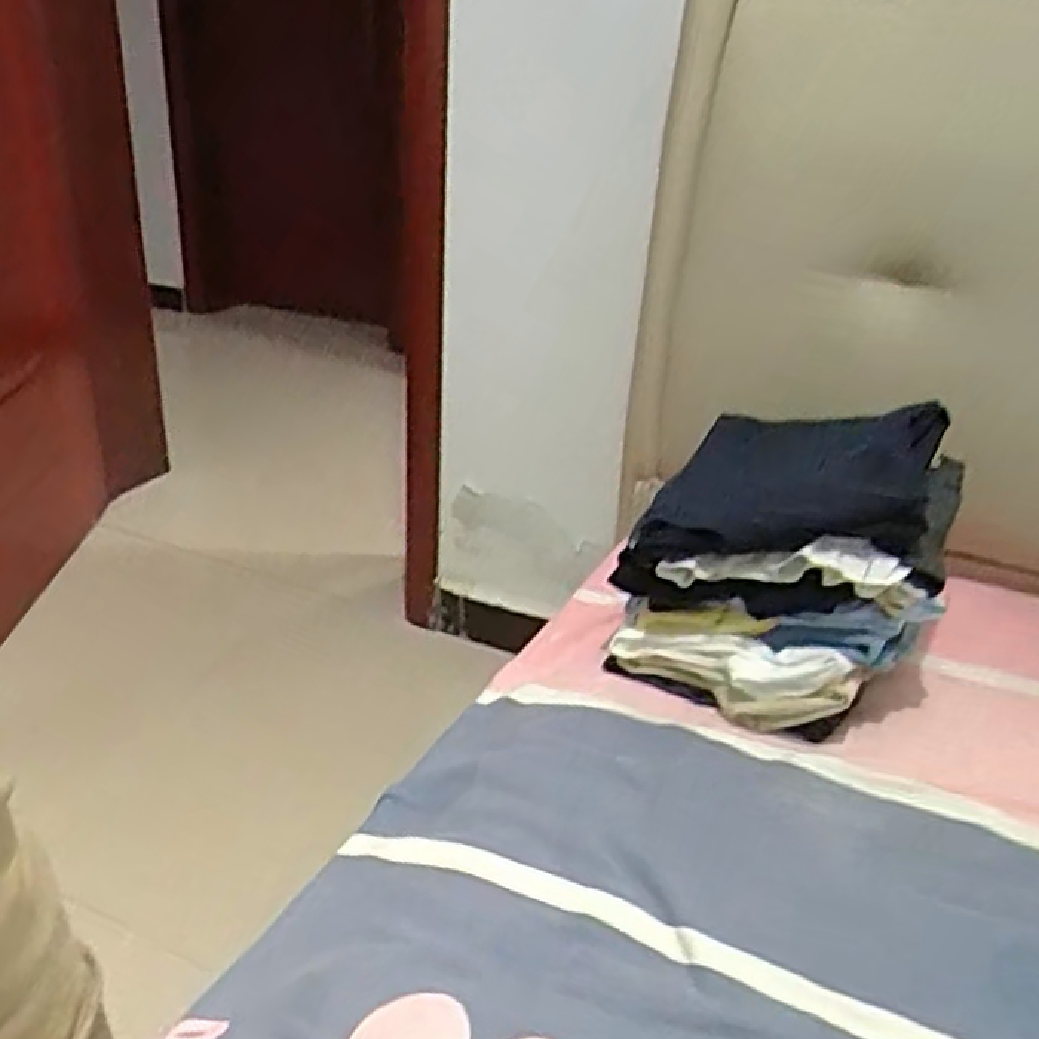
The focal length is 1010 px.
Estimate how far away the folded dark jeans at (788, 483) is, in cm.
99.1
